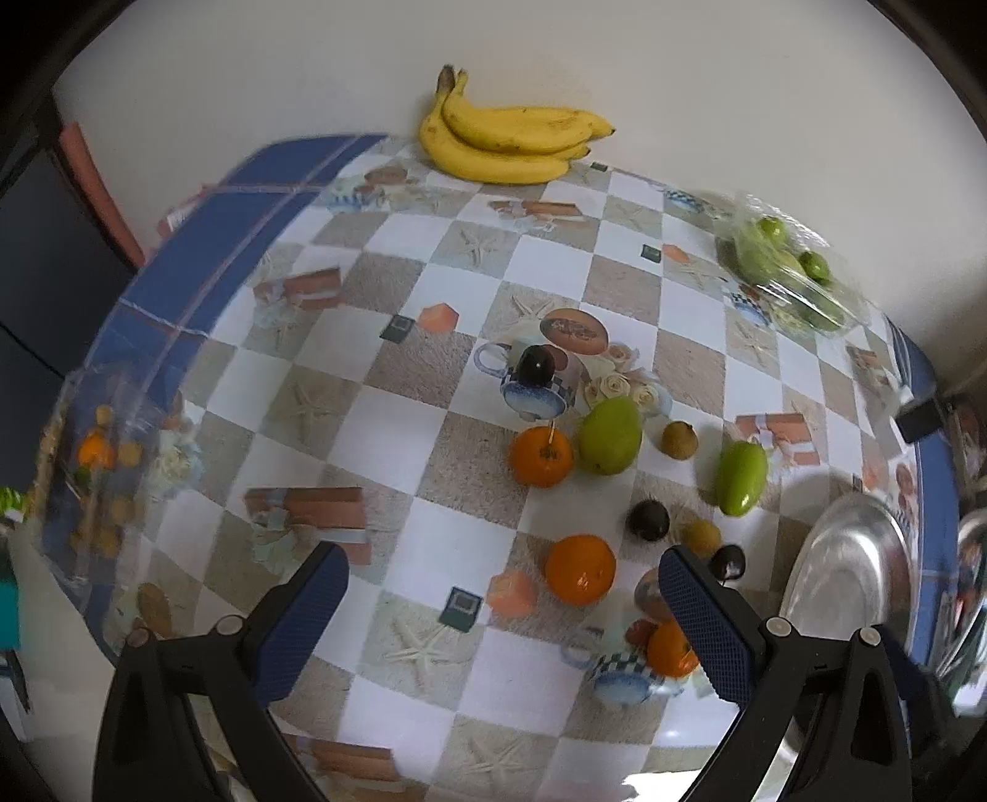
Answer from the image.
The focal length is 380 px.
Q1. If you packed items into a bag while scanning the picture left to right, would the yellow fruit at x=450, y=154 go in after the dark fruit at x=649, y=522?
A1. No

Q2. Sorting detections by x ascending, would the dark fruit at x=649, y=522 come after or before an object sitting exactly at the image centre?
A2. After

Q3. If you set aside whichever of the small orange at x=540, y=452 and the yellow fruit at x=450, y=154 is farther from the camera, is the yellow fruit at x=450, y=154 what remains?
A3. No

